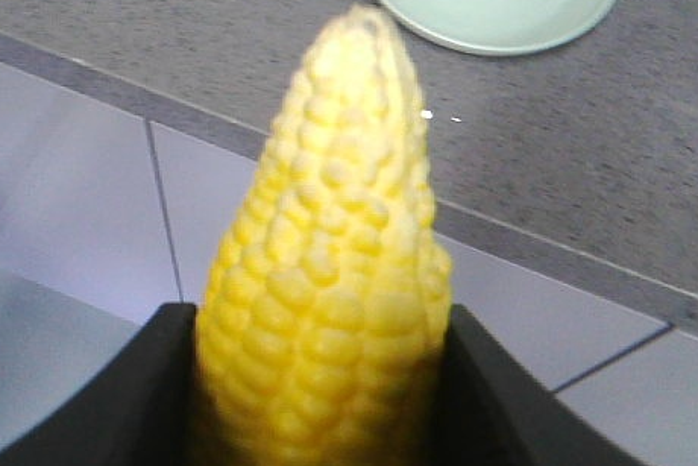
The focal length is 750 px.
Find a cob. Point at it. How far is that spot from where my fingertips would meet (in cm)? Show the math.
Where the fingertips would meet: pixel (315, 359), depth ~ 12.0 cm
Cob: pixel (320, 328), depth ~ 9.6 cm
Ahead = object depth - fingertip depth = 9.6 - 12.0 = -2.4 cm
Right of the fingertips ~ 0.1 cm
Down from the fingertips ~ -1.0 cm
Distance = sqrt(ahead**2 + right**2 + down**2) = sqrt((-2.4)**2 + 0.1**2 + (-1.0)**2) = 2.6 cm
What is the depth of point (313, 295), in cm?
9.6
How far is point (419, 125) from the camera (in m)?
0.108
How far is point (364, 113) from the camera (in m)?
0.103
